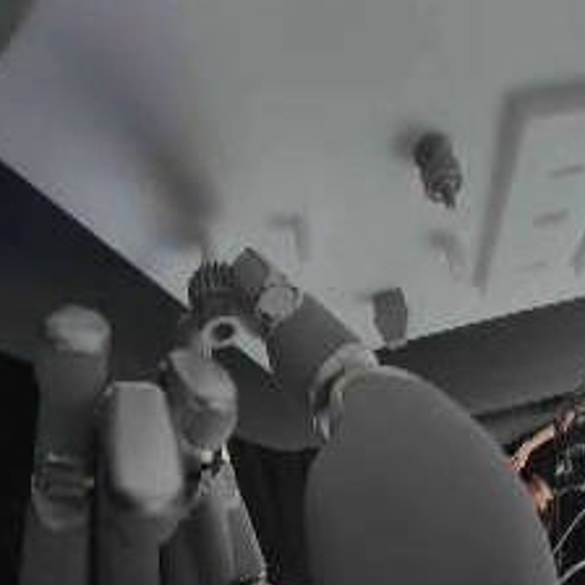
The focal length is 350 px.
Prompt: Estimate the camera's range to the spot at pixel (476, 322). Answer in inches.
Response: 9.8 inches

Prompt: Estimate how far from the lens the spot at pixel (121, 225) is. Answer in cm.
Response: 13.2 centimetres

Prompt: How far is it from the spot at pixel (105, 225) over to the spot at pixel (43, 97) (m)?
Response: 0.053 metres

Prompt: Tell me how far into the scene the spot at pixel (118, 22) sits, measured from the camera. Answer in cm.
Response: 7.5 centimetres

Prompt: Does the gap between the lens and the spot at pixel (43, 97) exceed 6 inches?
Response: no

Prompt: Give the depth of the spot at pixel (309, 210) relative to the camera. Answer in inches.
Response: 5.6 inches

